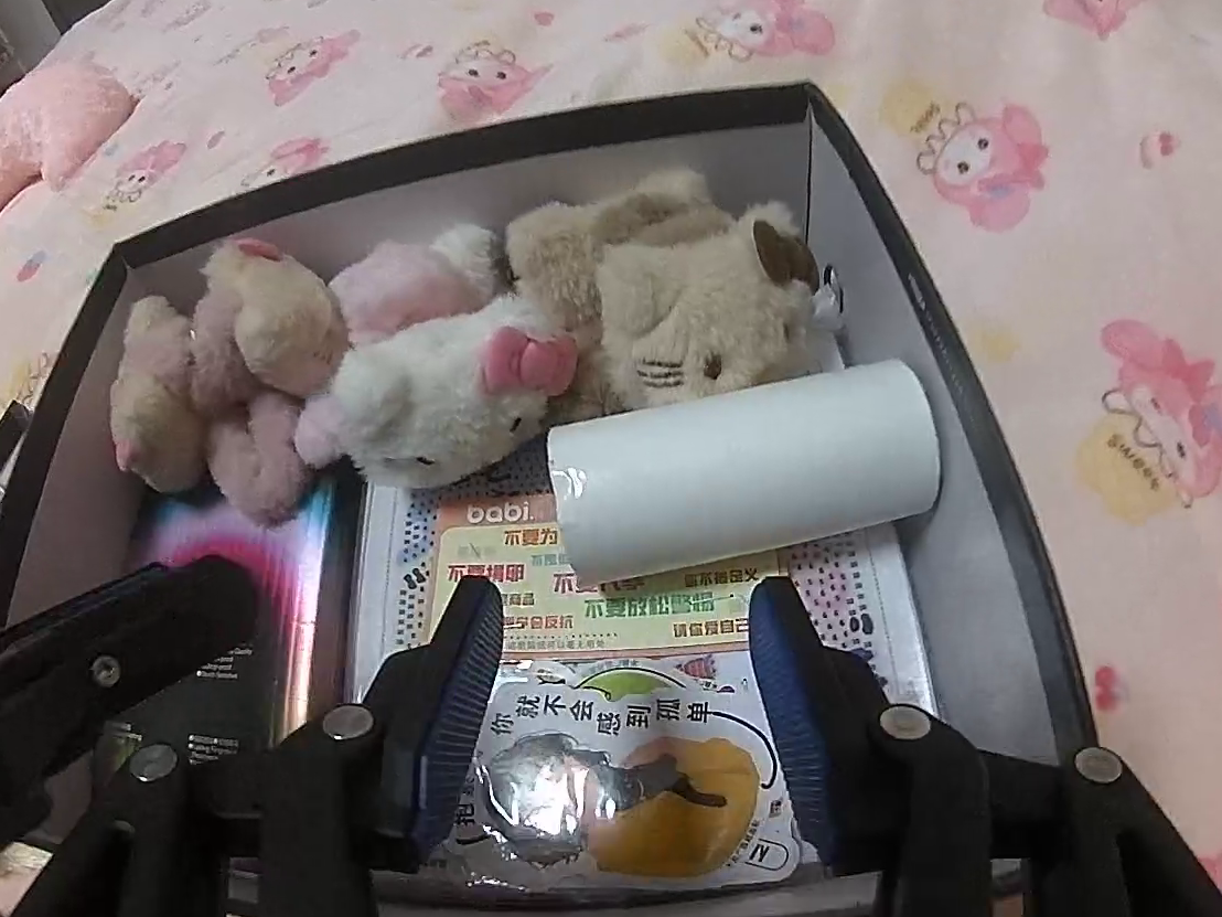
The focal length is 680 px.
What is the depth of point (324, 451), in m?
0.216
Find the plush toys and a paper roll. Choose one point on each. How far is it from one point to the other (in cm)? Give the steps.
Plush toys: at (458, 369), depth ≈ 18.5 cm
Paper roll: at (745, 468), depth ≈ 16.6 cm
Offset in the image plane ≈ 8.0 cm
Depth offset = 18.5 - 16.6 = 1.9 cm
Straight-line distance = √(offset in the image plane² + depth offset²) = √(8.0² + 1.9²) = 8.2 cm
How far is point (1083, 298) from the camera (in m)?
0.238
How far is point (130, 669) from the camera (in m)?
0.088
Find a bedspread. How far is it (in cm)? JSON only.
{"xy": [1131, 126], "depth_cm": 25.0}
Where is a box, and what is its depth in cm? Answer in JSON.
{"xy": [954, 369], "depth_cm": 14.6}
